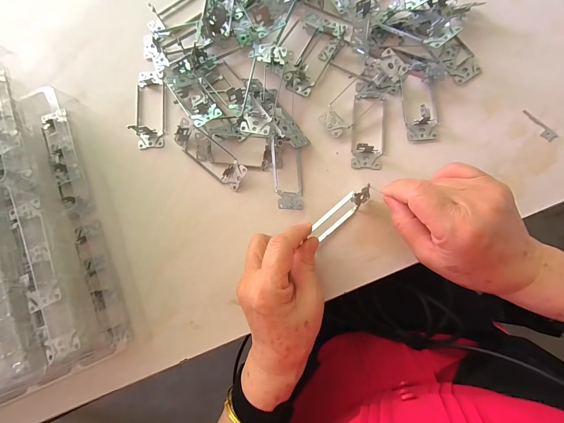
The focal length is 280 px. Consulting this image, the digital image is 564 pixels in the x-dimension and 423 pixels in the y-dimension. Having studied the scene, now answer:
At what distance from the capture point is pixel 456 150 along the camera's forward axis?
0.309 m

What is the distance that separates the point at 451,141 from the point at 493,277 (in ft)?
0.516

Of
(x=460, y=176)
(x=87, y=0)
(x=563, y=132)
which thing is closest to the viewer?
(x=460, y=176)

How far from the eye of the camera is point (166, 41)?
0.373 metres

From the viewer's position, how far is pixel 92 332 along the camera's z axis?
30.3 cm

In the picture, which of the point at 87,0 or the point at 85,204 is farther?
the point at 87,0

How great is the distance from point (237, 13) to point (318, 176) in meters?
0.241

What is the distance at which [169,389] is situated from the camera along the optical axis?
3.184ft

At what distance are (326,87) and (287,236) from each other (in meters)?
0.201

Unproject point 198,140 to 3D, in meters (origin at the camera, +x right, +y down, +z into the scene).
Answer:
(-0.099, -0.085, 0.332)

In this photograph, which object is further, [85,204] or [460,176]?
[85,204]

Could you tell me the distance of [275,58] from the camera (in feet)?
1.026

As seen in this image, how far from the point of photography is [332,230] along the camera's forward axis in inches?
12.23

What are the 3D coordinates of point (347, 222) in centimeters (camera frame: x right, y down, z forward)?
(7.4, 1.3, 31.3)

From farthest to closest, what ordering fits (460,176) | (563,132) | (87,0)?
(87,0) > (563,132) > (460,176)

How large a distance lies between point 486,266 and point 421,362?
6.01 inches

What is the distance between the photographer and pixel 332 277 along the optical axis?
30.5 cm

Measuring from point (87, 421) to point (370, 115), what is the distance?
1336 millimetres

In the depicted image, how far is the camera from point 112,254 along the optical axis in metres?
0.336

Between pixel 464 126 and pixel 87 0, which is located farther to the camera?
pixel 87 0

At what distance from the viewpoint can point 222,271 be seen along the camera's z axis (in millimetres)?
321

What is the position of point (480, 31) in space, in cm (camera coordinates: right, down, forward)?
(23.3, -21.2, 32.7)

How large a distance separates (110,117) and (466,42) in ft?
1.484
